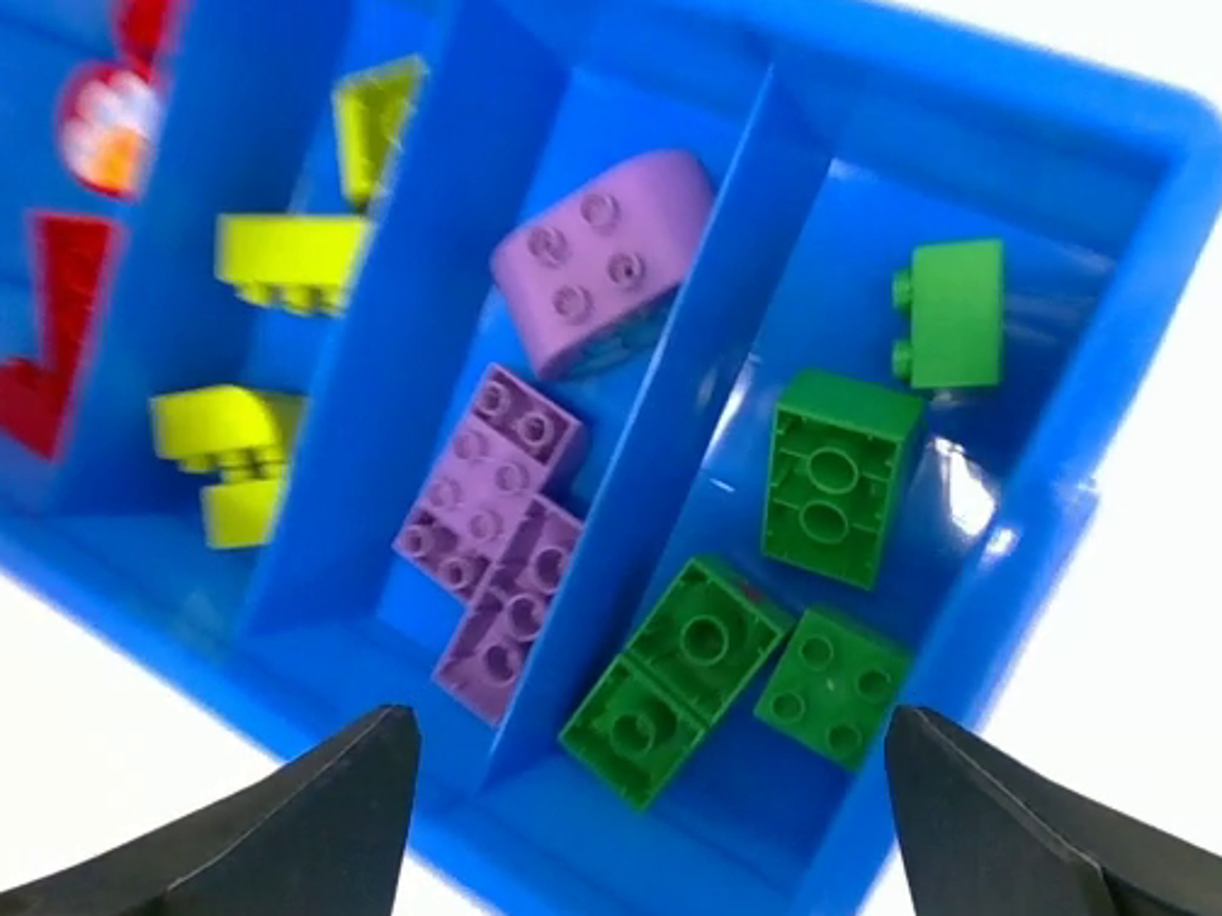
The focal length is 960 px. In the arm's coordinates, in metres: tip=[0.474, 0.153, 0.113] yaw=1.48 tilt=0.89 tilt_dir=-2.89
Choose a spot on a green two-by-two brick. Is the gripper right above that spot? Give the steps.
Green two-by-two brick: at (713, 630)
Where the gripper would land: (805, 659)
Error right in the image ≈ -0.028 m
Error up in the image ≈ 0.006 m
Image right, in the arm's axes = (cos(yaw), sin(yaw)) = (cos(1.48), sin(1.48)) = (0.091, 0.996)
Image up, in the arm's axes = (-sin(yaw), cos(yaw)) = (-0.996, 0.091)
Move = error right * image right + error up * image up = -0.028 * (0.091, 0.996) + 0.006 * (-0.996, 0.091) = (-0.009, -0.027) m
Target = tip + move = (0.474, 0.153) + (-0.009, -0.027) = (0.465, 0.126) m
Distance to move = sqrt((-0.009)^2 + (-0.027)^2) = 0.028 m
Lined up (within 0.02 m)? 0.028 >= 0.02, so no
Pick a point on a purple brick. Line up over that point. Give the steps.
Purple brick: at (584, 270)
Where the gripper would land: (805, 659)
Error right in the image ≈ -0.052 m
Error up in the image ≈ 0.097 m
Image right, in the arm's axes = (cos(yaw), sin(yaw)) = (cos(1.48), sin(1.48)) = (0.091, 0.996)
Image up, in the arm's axes = (-sin(yaw), cos(yaw)) = (-0.996, 0.091)
Move = error right * image right + error up * image up = -0.052 * (0.091, 0.996) + 0.097 * (-0.996, 0.091) = (-0.101, -0.043) m
Target = tip + move = (0.474, 0.153) + (-0.101, -0.043) = (0.373, 0.110) m
Distance to move = sqrt((-0.101)^2 + (-0.043)^2) = 0.110 m
Lined up before moving (within 0.02 m)? 0.110 >= 0.02, so no
